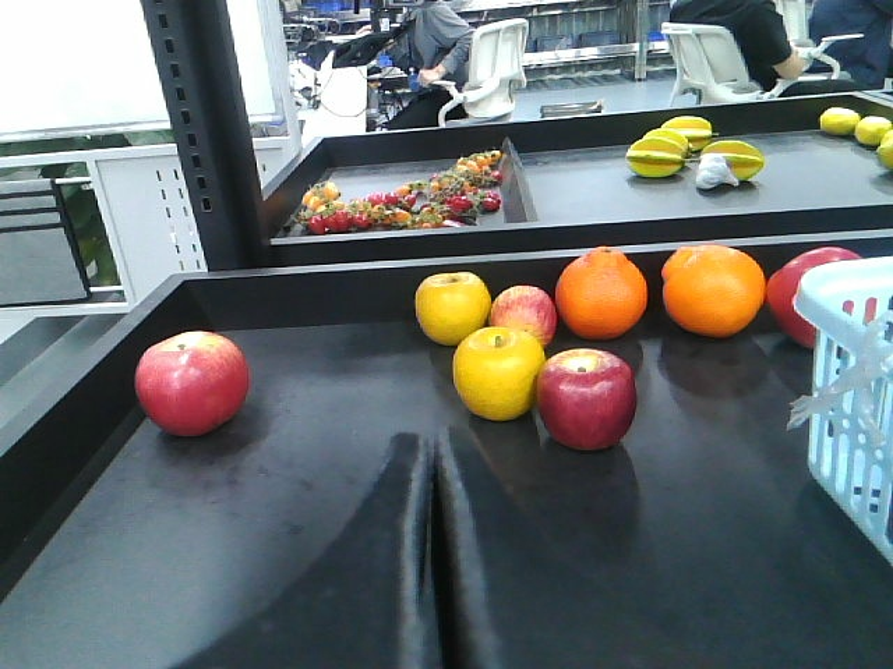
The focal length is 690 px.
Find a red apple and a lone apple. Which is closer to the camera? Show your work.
Red apple: at (586, 396), depth ≈ 53.7 cm
Lone apple: at (193, 383), depth ≈ 59.5 cm
Depths: 53.7 < 59.5
Answer: red apple
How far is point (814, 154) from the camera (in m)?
1.327
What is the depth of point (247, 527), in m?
0.517
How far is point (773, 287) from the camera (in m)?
0.687
